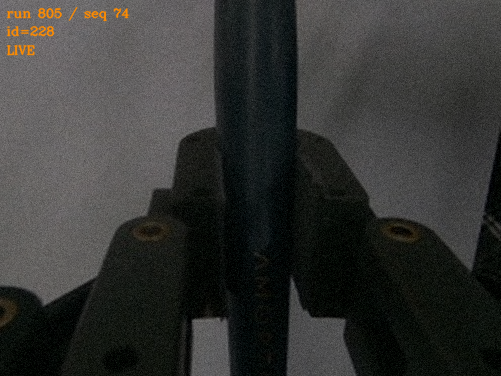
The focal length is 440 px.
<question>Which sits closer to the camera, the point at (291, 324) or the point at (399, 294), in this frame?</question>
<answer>The point at (399, 294) is nearer the lens.</answer>
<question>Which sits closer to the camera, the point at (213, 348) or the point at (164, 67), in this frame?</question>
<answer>The point at (213, 348) is in front.</answer>
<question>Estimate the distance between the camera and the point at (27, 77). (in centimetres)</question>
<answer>Roughly 23.3 centimetres.</answer>
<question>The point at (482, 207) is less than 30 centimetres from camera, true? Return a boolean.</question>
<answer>true</answer>
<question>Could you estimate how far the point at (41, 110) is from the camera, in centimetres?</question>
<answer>Approximately 22.3 centimetres.</answer>
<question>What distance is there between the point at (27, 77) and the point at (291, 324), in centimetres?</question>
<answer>Close to 18.8 centimetres.</answer>
